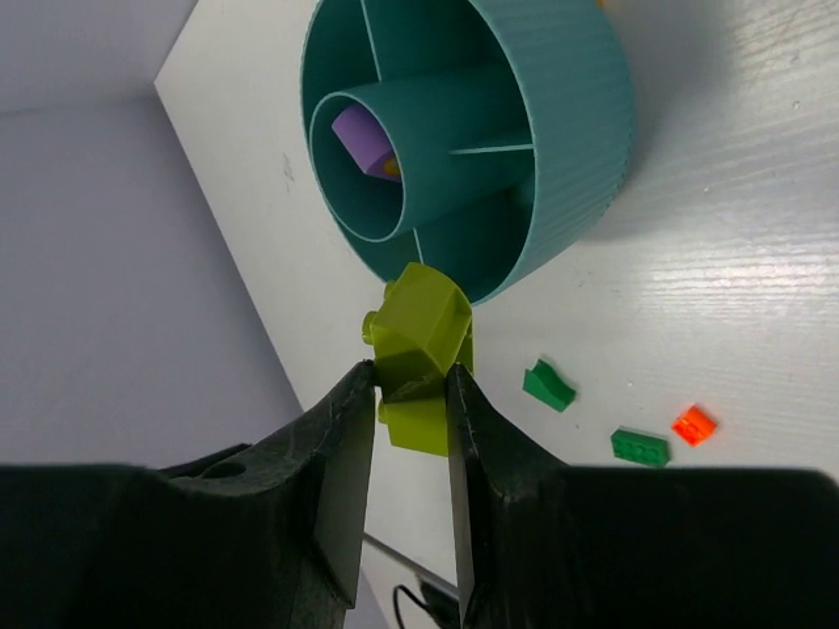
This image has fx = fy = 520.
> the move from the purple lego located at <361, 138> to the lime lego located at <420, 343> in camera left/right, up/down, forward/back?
right 2.4 centimeters, then down 7.4 centimeters, then back 6.3 centimeters
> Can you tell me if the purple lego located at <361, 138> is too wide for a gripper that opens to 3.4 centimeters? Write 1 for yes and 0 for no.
0
